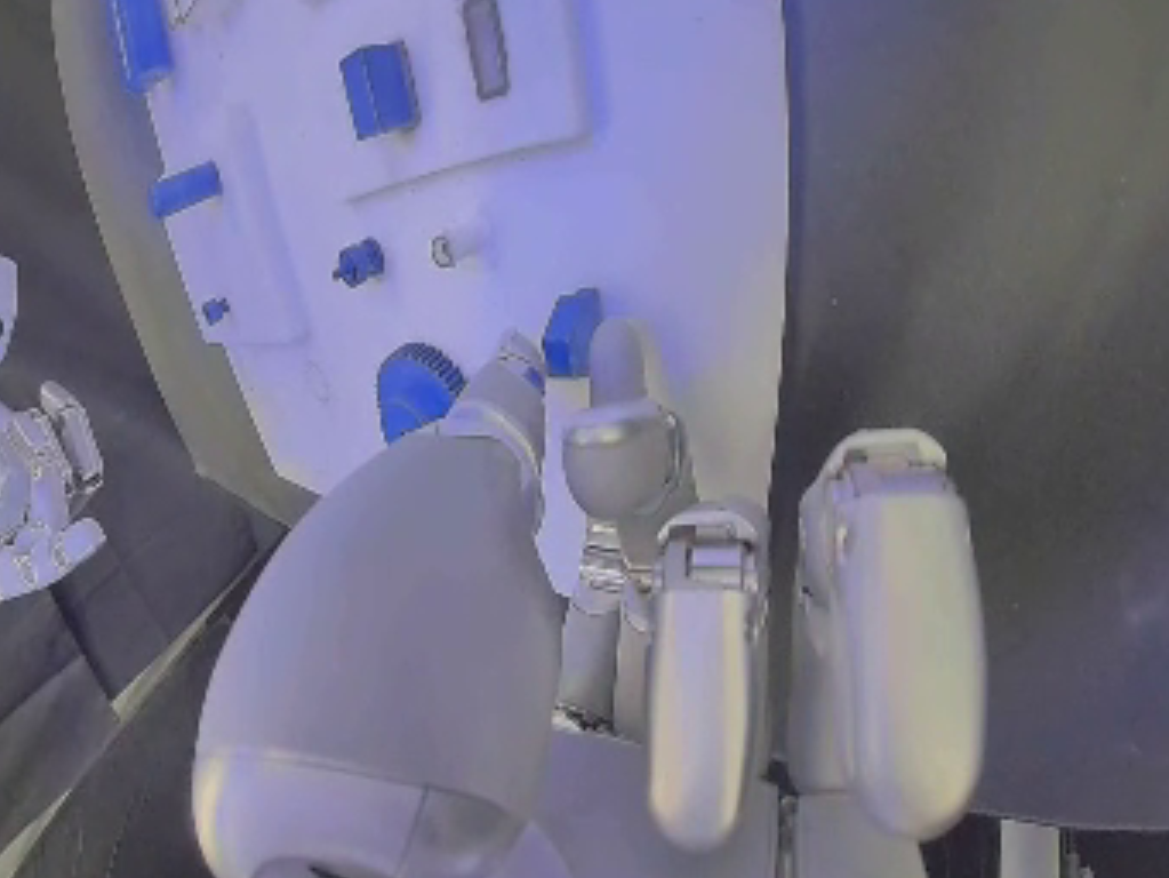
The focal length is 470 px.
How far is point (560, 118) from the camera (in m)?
0.112
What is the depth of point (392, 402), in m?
0.197
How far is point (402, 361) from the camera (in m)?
0.192
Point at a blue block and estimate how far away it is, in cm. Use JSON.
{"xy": [378, 80], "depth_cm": 11.8}
